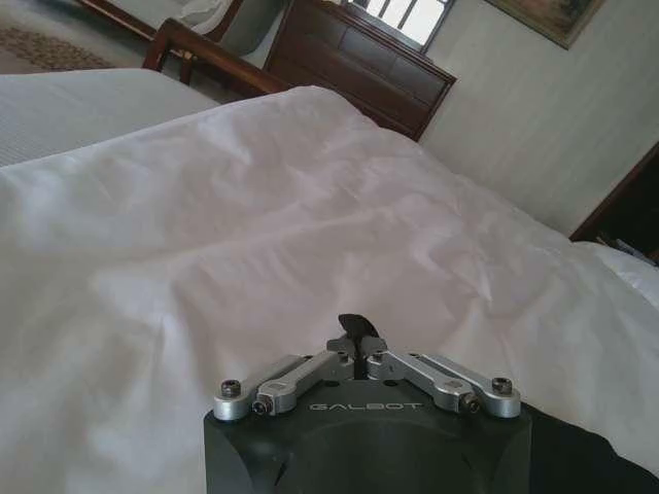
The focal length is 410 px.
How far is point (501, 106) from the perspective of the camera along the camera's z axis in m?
3.01

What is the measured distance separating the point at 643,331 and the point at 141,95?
4.077 feet

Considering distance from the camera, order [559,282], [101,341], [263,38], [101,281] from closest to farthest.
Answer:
[101,341] < [101,281] < [559,282] < [263,38]

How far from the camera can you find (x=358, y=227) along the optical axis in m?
0.54

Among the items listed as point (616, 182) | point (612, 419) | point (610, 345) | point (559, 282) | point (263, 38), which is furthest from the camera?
point (616, 182)

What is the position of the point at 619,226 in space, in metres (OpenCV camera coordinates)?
(2.184, -0.192, 3.063)

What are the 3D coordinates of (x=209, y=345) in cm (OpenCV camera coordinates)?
(-7.4, 5.7, 24.7)

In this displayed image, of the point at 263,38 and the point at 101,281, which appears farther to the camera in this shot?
the point at 263,38

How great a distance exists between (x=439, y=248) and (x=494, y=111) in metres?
2.84

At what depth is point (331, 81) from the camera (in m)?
2.65

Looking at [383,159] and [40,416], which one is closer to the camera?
[40,416]

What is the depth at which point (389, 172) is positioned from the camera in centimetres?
84.2

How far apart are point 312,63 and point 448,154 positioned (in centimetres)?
128.5

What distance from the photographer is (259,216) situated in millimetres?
426

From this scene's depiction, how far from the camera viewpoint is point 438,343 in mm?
402

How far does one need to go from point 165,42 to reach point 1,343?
53.17 inches

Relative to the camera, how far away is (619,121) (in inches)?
115.62

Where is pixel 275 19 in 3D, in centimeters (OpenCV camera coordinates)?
(-38.0, -157.7, 272.8)

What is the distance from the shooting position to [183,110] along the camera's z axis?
3.552 feet

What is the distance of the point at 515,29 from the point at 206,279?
3239 millimetres

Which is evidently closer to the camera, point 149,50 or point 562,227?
point 149,50

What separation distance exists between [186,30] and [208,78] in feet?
5.71

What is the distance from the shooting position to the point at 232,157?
0.50 meters
